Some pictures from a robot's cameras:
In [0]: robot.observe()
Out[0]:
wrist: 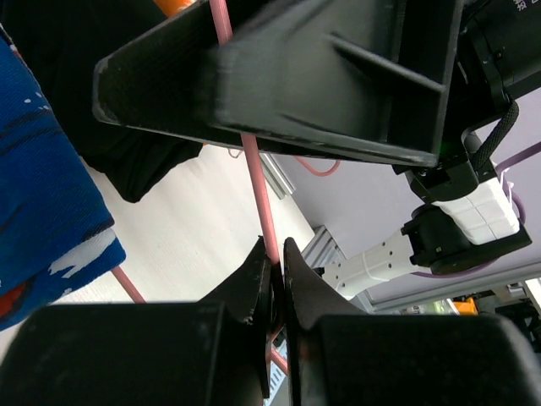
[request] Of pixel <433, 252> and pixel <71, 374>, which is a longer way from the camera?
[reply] pixel <433, 252>
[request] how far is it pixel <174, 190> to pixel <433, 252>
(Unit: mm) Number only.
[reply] 456
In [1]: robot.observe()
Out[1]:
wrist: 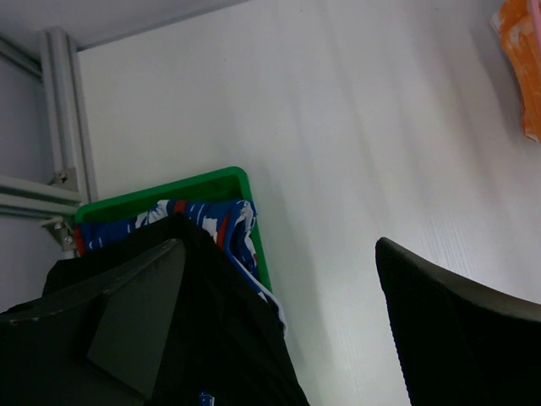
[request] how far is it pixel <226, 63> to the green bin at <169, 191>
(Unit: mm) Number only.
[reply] 236
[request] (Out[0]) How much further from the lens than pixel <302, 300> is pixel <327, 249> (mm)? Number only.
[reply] 857
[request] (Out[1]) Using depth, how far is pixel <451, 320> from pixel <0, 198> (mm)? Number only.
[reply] 436
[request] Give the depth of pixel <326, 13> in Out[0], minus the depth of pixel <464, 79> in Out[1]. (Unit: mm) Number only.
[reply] -402
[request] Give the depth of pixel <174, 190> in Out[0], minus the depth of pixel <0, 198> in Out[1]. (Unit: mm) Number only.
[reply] 279
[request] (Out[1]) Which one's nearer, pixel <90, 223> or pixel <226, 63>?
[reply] pixel <90, 223>
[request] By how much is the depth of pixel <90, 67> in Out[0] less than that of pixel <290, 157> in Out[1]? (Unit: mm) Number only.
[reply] 157
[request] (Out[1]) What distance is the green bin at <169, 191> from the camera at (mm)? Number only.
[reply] 444
